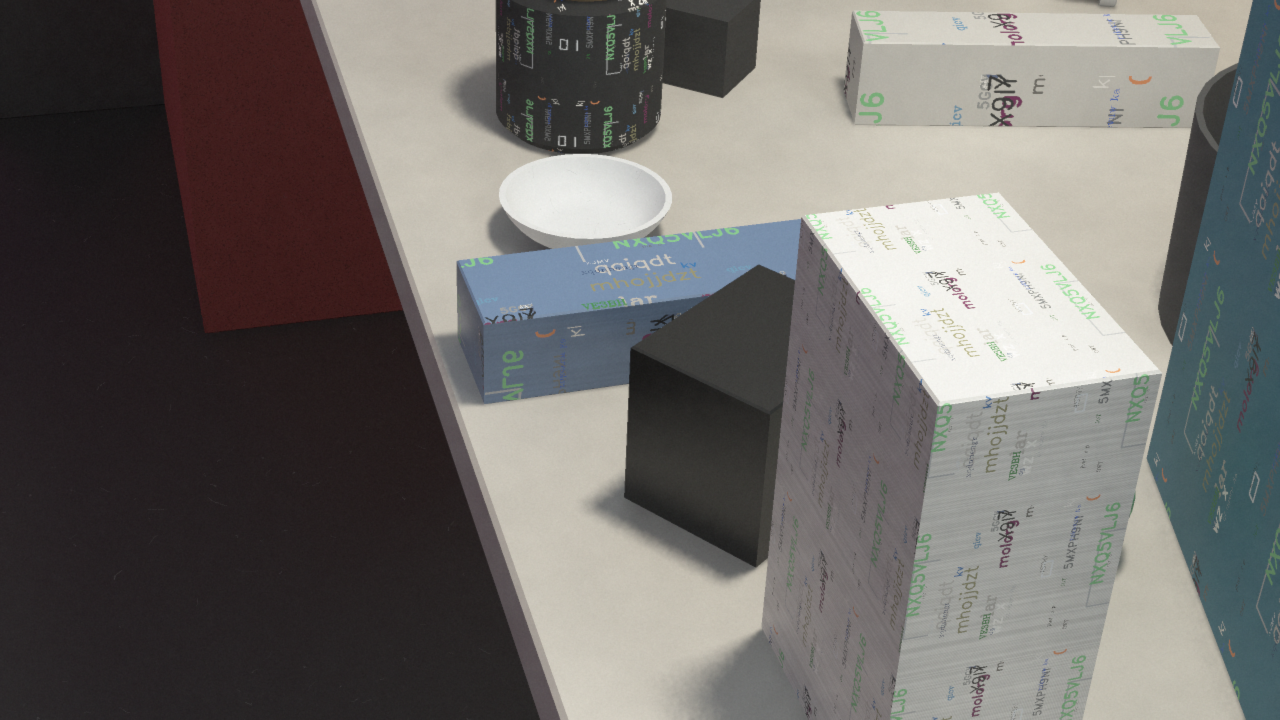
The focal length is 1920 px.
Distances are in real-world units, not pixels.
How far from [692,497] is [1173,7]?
1.891 ft

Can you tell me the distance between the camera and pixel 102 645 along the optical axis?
6.370ft

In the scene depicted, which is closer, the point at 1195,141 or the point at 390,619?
the point at 1195,141

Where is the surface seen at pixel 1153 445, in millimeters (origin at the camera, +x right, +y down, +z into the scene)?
(197, 33, 737)

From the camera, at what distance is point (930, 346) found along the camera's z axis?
509 millimetres

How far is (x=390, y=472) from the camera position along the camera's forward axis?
2.197 m

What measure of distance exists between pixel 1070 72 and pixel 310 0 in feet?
1.397

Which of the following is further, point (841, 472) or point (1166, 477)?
point (1166, 477)

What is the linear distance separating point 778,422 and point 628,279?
13.8 centimetres

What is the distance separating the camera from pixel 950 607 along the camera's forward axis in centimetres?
53.1

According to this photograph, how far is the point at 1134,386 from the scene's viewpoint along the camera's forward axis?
0.504 meters

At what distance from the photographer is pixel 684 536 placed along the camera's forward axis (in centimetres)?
69.6

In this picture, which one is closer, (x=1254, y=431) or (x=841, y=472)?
(x=841, y=472)

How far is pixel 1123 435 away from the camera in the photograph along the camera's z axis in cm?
51.3

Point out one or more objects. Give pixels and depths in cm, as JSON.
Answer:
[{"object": "box", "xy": [1026, 69], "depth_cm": 96.1}]

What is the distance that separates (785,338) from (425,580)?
4.627ft

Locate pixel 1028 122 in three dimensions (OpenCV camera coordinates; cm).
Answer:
(19.8, -12.1, 97.8)

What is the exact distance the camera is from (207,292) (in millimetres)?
2382
